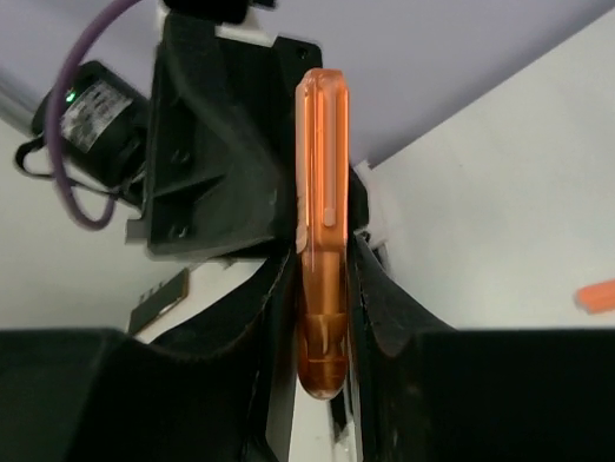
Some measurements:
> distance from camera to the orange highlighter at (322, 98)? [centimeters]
about 12.1 centimeters
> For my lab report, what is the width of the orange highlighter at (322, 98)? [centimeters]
about 1.3 centimeters
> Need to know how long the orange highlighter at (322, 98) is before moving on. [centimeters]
about 8.6 centimeters
